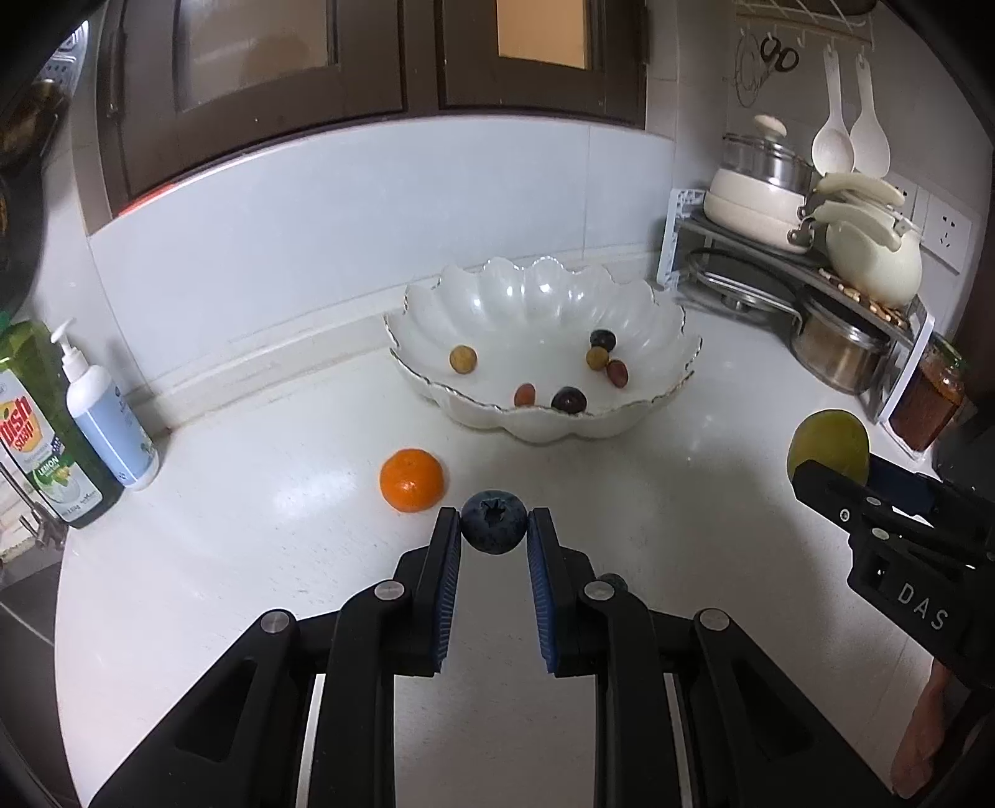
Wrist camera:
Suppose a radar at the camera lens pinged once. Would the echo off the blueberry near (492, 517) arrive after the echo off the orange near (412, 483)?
no

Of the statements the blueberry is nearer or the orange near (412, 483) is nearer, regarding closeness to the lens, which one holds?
the blueberry is nearer

